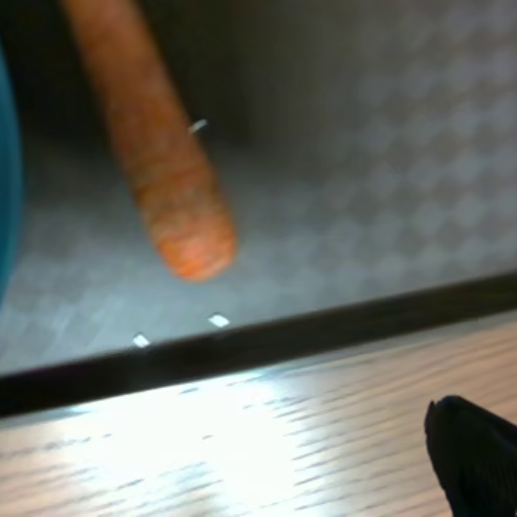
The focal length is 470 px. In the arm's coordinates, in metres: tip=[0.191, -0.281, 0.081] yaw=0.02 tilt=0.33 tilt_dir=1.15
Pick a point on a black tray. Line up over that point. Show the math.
Black tray: pixel (421, 134)
Where the gripper would land: (171, 309)
Offset right in the image ≈ 0.094 m
Offset up in the image ≈ 0.067 m
Image right, in the arm's axes = (cos(yaw), sin(yaw)) = (cos(0.02), sin(0.02)) = (1.000, 0.020)
Image up, in the arm's axes = (-sin(yaw), cos(yaw)) = (-0.020, 1.000)
Move = offset right · image right + offset up · image up = 0.094 · (1.000, 0.020) + 0.067 · (-0.020, 1.000) = (0.093, 0.069) m
Goal = tip + move = (0.191, -0.281) + (0.093, 0.069) = (0.284, -0.212) m
Length of the move = √(0.093² + 0.069²) = 0.116 m
Lined up before moving (within 0.02 m)? 0.116 ≥ 0.02, so no
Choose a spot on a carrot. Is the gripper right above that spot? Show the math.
Carrot: pixel (162, 157)
Where the gripper would land: (171, 309)
Offset right in the image ≈ -0.005 m
Offset up in the image ≈ 0.056 m
Image right, in the arm's axes = (cos(yaw), sin(yaw)) = (cos(0.02), sin(0.02)) = (1.000, 0.020)
Image up, in the arm's axes = (-sin(yaw), cos(yaw)) = (-0.020, 1.000)
Move = offset right · image right + offset up · image up = -0.005 · (1.000, 0.020) + 0.056 · (-0.020, 1.000) = (-0.006, 0.056) m
Goal = tip + move = (0.191, -0.281) + (-0.006, 0.056) = (0.185, -0.225) m
Length of the move = √((-0.006)² + 0.056²) = 0.056 m
Lined up (within 0.02 m)? 0.056 ≥ 0.02, so no
